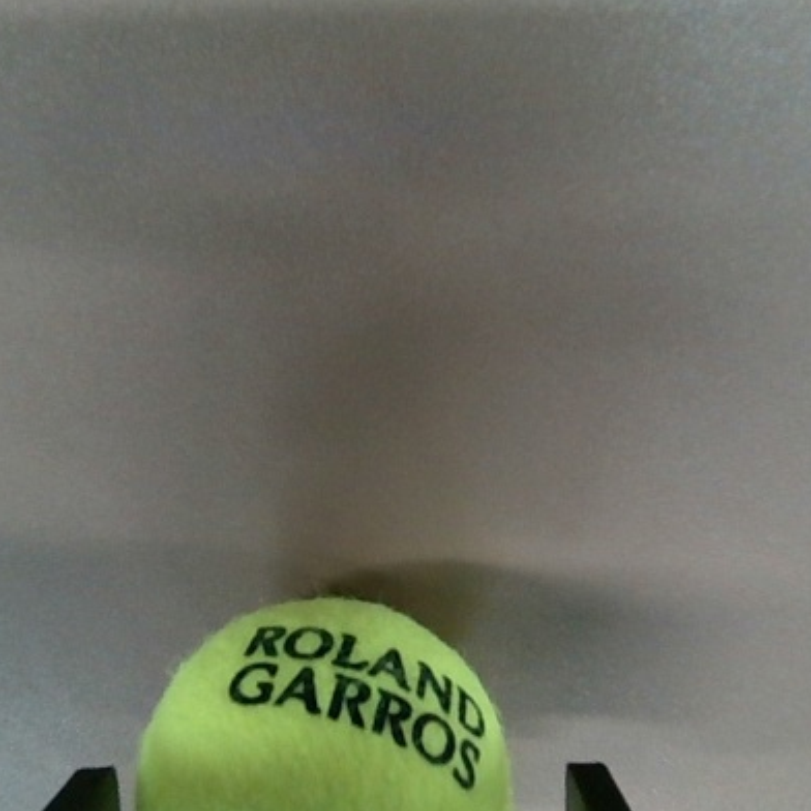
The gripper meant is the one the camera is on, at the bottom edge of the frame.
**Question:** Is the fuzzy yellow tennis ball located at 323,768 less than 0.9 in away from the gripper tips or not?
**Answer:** No

